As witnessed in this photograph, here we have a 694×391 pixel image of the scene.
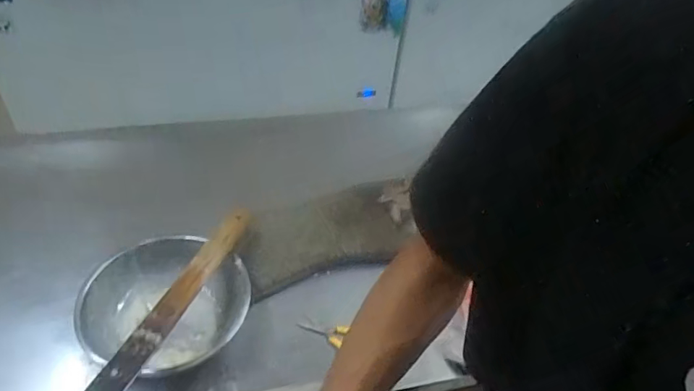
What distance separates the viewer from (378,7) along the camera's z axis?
2.233 m

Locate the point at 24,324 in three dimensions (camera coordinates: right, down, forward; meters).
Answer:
(-0.468, 0.186, 0.730)

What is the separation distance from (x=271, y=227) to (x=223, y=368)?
0.230 meters

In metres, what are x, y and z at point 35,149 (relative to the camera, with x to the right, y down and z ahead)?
(-0.622, -0.092, 1.004)

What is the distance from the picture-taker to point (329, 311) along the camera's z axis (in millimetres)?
780

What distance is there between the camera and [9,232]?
891 millimetres

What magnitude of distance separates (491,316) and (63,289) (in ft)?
2.194

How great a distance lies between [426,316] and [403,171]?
797 mm

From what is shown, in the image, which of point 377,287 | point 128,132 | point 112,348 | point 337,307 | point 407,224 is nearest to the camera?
point 377,287

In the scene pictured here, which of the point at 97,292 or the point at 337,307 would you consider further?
the point at 337,307

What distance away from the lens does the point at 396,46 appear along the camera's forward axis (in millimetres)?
2385

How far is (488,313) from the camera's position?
0.404 meters

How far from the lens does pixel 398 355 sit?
45.5 centimetres

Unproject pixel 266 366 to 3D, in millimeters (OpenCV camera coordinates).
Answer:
(-114, 242, 716)

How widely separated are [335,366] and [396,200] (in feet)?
1.595

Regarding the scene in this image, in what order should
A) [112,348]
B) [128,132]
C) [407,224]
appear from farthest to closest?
[128,132]
[407,224]
[112,348]

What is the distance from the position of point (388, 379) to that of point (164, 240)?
45.2cm

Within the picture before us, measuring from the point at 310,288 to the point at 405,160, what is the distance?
0.523 meters

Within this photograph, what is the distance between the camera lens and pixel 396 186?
3.073 feet

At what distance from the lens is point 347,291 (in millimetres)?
805

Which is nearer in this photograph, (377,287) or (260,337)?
(377,287)

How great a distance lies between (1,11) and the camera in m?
2.139

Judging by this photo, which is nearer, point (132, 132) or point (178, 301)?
point (178, 301)
